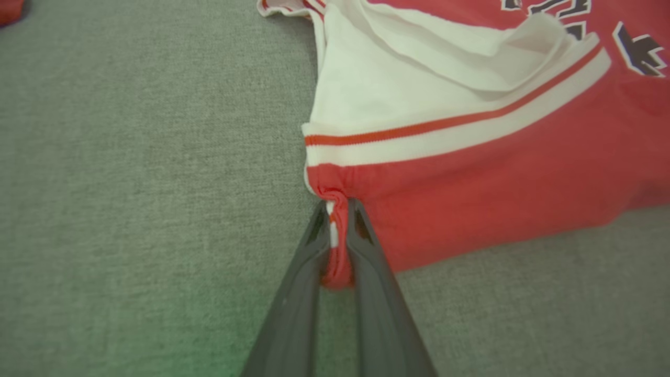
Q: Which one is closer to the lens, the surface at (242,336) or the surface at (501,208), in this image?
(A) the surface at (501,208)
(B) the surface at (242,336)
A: (B) the surface at (242,336)
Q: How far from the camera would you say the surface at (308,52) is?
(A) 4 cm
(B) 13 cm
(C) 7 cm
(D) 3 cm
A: (B) 13 cm
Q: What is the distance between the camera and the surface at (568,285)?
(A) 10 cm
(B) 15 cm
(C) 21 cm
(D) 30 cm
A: (A) 10 cm
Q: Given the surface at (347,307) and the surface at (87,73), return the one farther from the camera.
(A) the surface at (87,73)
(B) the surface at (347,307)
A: (A) the surface at (87,73)
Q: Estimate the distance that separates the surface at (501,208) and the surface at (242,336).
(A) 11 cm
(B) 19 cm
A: (A) 11 cm
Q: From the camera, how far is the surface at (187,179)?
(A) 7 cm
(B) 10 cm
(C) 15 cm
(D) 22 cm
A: (B) 10 cm
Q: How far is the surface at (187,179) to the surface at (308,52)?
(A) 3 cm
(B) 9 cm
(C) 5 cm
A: (B) 9 cm
